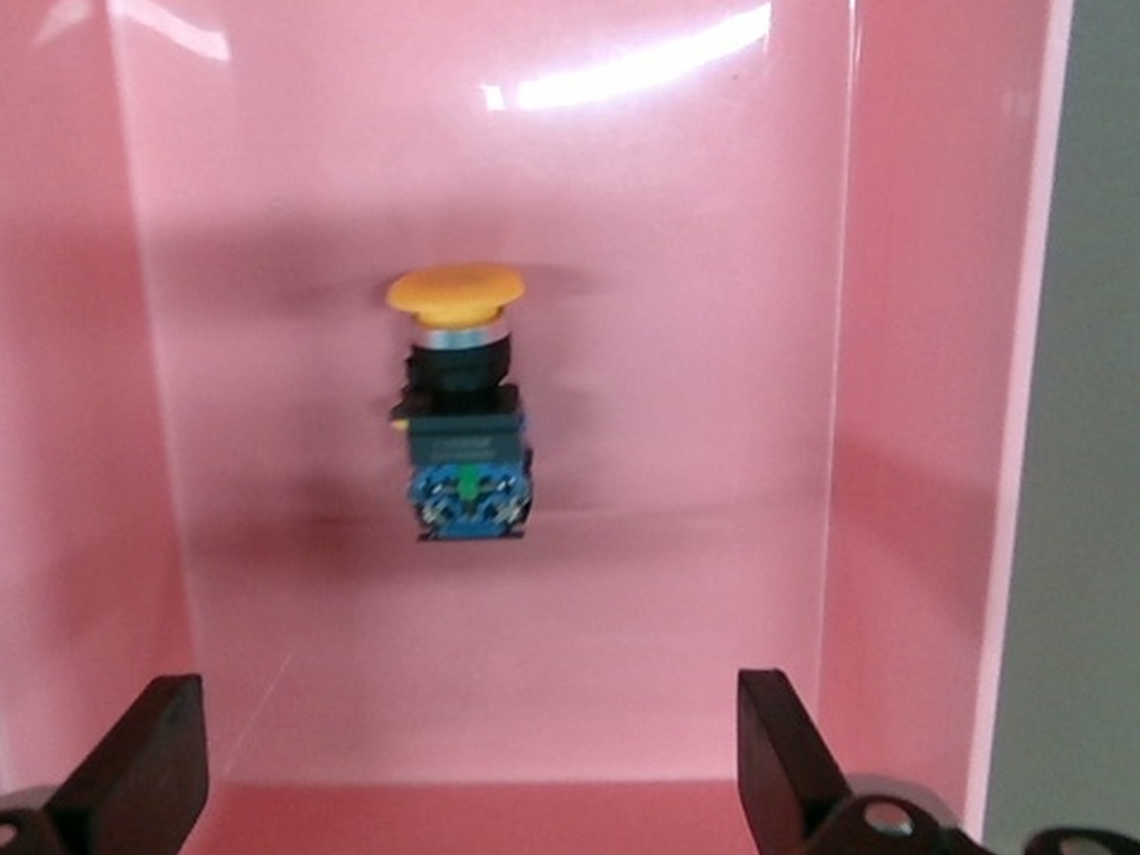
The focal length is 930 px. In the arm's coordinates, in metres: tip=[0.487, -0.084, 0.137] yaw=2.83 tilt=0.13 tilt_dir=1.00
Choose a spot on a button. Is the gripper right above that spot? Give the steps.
Button: at (461, 403)
Going straight down, the gripper lands at: (503, 470)
Error right in the picture: about -0.012 m
Error up in the picture: about 0.019 m
Picture right, in the arm's axes = (cos(yaw), sin(yaw)) = (cos(2.83), sin(2.83)) = (-0.952, 0.307)
Picture up, in the arm's axes = (-sin(yaw), cos(yaw)) = (-0.307, -0.952)
Move = error right * picture right + error up * picture up = -0.012 * (-0.952, 0.307) + 0.019 * (-0.307, -0.952) = (0.006, -0.022) m
New position = tip + move = (0.487, -0.084) + (0.006, -0.022) = (0.493, -0.106) m
Length of the move = sqrt(0.006^2 + (-0.022)^2) = 0.023 m
Lined up (within 0.02 m)? 0.023 >= 0.02, so no
